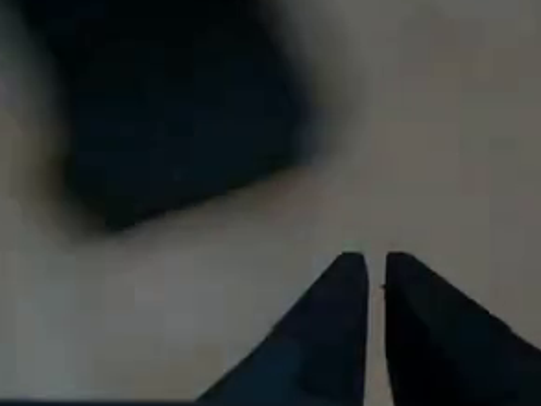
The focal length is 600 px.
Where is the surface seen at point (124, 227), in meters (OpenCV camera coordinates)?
(-0.062, 0.010, 0.265)

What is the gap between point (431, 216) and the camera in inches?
10.85

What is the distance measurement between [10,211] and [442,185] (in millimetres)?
193

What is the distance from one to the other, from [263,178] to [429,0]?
0.433ft

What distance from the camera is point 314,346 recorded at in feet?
0.229

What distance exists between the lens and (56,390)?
247mm

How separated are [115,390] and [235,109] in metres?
0.132

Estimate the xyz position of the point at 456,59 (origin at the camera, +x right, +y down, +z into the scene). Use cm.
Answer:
(9.6, -7.3, 29.8)

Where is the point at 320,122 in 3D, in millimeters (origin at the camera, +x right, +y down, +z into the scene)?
(24, -38, 284)

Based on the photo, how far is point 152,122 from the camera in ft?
0.914

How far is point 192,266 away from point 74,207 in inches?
2.26

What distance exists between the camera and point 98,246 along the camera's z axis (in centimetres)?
26.3

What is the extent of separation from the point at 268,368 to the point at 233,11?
0.257 meters

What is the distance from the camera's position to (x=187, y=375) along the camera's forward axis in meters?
0.251

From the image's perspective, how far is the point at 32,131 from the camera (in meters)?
0.274

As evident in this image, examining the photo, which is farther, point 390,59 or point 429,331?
point 390,59

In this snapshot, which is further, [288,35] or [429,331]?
[288,35]

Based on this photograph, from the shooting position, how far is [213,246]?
26.6 centimetres

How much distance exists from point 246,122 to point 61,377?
133 mm

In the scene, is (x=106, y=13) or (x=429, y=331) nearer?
(x=429, y=331)

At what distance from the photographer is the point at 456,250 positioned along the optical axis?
0.893ft
